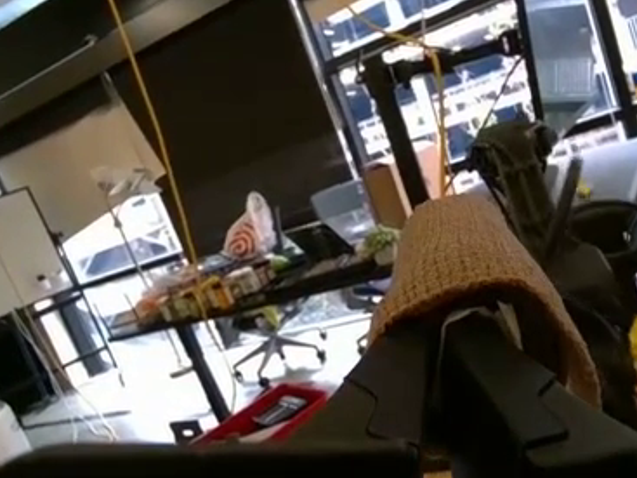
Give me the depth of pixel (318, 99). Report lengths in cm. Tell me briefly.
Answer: 339 centimeters from the camera.
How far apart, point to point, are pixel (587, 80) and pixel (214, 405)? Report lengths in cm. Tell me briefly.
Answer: Best guess: 280 centimeters.
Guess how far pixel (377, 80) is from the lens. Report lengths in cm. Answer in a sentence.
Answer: I'd estimate 116 centimeters.
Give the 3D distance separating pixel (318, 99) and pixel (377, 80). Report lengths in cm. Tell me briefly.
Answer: About 230 centimeters apart.
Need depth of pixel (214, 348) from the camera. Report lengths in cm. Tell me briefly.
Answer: Estimated at 379 centimeters.
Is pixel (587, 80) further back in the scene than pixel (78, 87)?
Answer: No.
